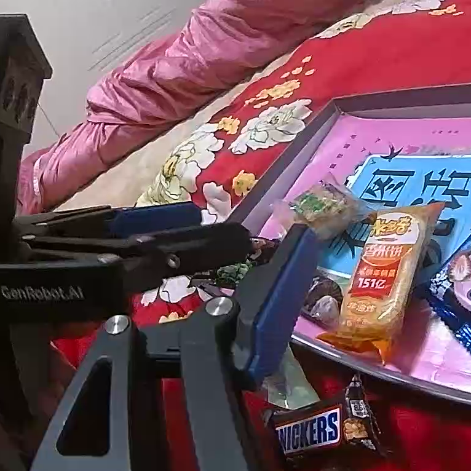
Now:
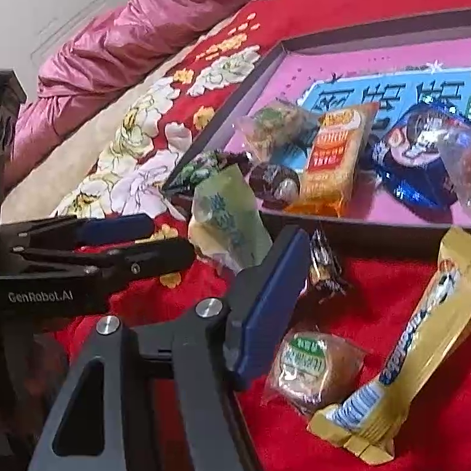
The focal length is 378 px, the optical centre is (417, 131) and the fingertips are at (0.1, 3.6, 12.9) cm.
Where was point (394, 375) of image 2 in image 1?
out of view
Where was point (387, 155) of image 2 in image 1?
[448, 291]
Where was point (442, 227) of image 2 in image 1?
out of view
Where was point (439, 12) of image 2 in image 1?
out of view
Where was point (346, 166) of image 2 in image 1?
[397, 297]
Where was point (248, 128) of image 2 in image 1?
[286, 215]
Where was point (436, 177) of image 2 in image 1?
out of view
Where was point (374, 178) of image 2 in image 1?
[430, 307]
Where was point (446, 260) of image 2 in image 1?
out of view
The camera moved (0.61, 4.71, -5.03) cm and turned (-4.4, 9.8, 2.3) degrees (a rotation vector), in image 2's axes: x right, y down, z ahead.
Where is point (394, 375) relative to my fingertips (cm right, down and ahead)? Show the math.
In image 1: out of view, so can't triangulate
Depth ≈ 12.5 cm
Right of the camera ≈ -0.9 cm
Down from the camera ≈ 9.5 cm
Offset = (right, down, depth) − fingertips = (-0.9, 9.5, 12.5) − (0.1, 3.6, 12.9) = (-1.0, 5.9, -0.4) cm
Between the fingers? no
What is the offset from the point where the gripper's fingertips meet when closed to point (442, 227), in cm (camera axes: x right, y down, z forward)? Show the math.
In image 1: out of view, so can't triangulate
Depth ≈ 16.7 cm
Right of the camera = (x − centre x) × depth ÷ focal length = (442 − 417) × 16.7 ÷ 378 = 1.1 cm
Down from the camera = (y − centre y) × depth ÷ focal length = (227 − 131) × 16.7 ÷ 378 = 4.2 cm
Offset = (right, down, depth) − fingertips = (1.1, 4.2, 16.7) − (0.1, 3.6, 12.9) = (1.0, 0.6, 3.8) cm
Between the fingers? no
